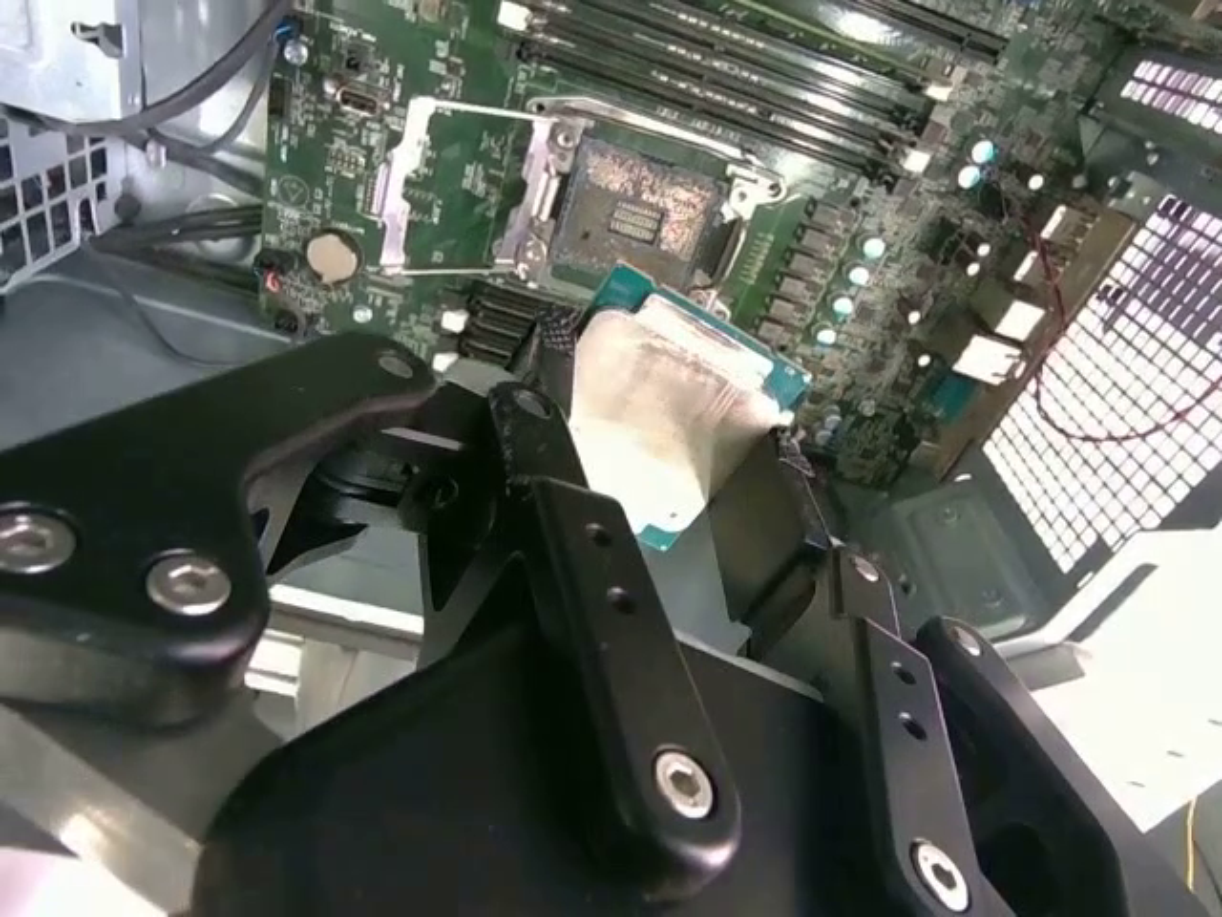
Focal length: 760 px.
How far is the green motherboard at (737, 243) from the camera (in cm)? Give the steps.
Real size ≈ 30.4 cm
Edges: (266, 243), (1022, 243)
Size in the image = 1022 - 266 = 756 px
Depth = focal length × real size / size in the image = 760 × 30.4 / 756 = 30.6 cm
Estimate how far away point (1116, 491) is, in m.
0.242
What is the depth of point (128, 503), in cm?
6.4
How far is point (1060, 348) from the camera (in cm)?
28.3
